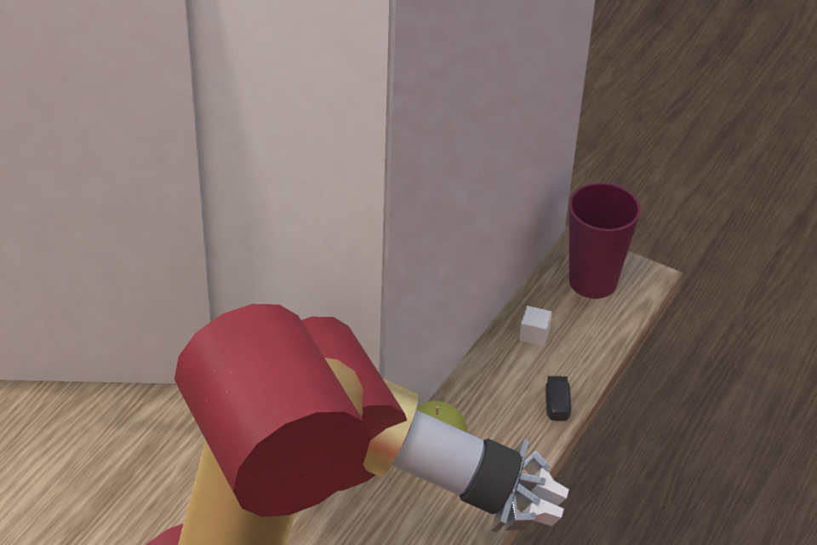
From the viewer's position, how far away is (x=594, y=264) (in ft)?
5.861

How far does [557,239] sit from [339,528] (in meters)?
0.476

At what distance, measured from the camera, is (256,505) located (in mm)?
1178

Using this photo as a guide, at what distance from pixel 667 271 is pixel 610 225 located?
0.095 meters

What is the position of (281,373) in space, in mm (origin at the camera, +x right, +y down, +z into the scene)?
(-89, 71, 1164)

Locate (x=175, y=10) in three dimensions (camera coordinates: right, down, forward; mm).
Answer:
(-195, -219, 1388)

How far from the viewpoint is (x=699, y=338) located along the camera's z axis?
10.060 feet

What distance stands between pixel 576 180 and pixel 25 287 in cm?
190.0

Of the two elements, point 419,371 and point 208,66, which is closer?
point 208,66

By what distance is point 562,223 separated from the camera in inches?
74.47

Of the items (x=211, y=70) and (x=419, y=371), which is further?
(x=419, y=371)

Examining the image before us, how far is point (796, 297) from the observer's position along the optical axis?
3.150 meters

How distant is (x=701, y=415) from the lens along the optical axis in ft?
9.626

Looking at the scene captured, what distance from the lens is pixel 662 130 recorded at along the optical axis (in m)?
3.490

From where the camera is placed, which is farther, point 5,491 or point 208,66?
point 5,491

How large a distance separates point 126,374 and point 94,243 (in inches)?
7.39

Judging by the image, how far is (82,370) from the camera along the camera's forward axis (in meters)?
1.706
